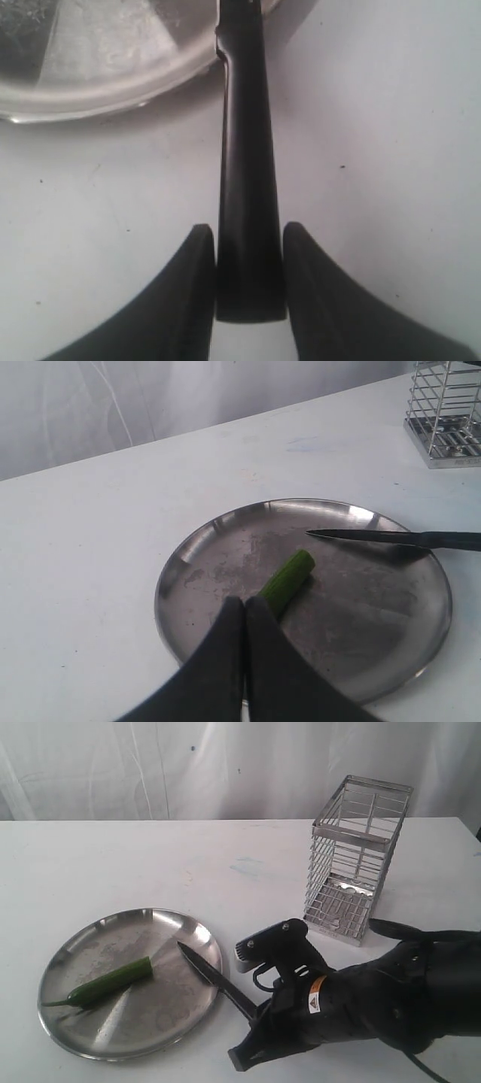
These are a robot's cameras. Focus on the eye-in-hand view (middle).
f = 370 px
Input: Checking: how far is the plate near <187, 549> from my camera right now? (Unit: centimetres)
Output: The plate near <187, 549> sits about 38.7 centimetres away.
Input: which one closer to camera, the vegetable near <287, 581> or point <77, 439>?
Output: The vegetable near <287, 581>.
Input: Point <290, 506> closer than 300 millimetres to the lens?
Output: no
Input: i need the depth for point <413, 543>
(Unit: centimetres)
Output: The camera is 34.7 centimetres from point <413, 543>.
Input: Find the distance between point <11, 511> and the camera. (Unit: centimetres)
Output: Approximately 53.2 centimetres.
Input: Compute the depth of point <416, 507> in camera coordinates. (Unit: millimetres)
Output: It's about 425 millimetres away.
